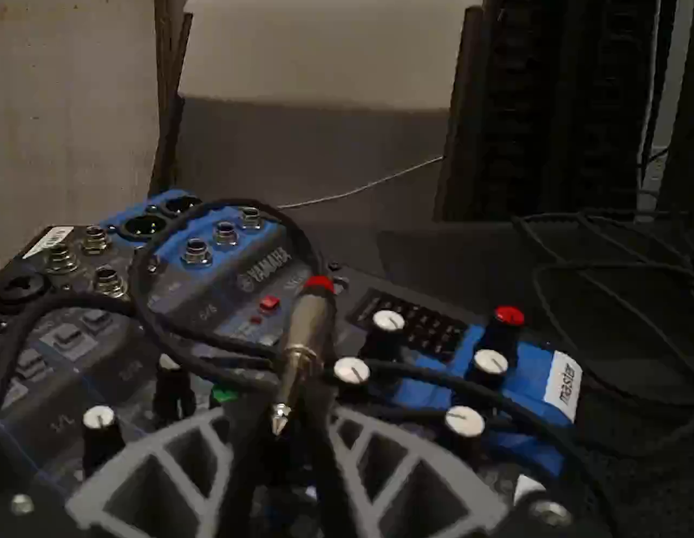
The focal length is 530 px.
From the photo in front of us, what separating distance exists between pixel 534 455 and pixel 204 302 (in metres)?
0.11

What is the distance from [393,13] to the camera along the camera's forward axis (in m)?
0.72

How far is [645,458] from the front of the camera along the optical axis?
0.18 metres

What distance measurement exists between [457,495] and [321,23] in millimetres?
798

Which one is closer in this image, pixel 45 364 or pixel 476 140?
pixel 45 364

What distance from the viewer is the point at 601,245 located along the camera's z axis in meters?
0.33

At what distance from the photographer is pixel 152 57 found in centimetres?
86.5

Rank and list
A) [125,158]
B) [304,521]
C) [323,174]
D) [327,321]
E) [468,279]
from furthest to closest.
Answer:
[323,174] → [125,158] → [468,279] → [327,321] → [304,521]

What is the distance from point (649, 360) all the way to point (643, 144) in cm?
103.3

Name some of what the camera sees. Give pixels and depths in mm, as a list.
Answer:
- small blue-and-black mixer (46, 358): 138 mm

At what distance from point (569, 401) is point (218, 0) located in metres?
0.84

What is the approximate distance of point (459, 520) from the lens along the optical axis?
0.08m

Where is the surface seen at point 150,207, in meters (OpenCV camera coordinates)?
(-0.084, -0.027, 0.219)

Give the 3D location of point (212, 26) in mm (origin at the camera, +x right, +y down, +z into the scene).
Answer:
(-212, -392, 807)

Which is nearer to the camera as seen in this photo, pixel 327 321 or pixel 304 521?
pixel 304 521

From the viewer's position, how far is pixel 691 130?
1.529ft

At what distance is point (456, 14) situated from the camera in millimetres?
684

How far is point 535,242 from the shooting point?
33.0 centimetres
